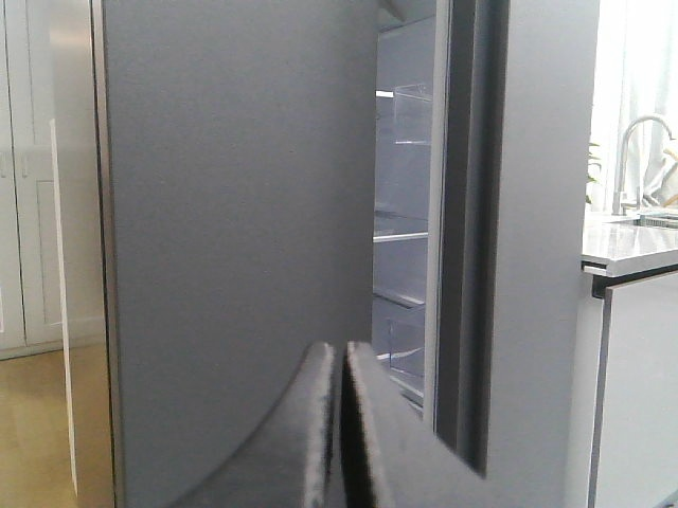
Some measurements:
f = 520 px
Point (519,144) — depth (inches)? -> 30.5 in
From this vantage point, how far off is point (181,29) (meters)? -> 0.633 m
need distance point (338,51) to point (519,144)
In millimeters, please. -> 298 mm
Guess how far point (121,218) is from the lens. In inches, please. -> 24.5 in
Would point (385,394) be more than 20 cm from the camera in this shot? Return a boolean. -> False
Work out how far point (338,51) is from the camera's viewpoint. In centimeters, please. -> 73.6 cm
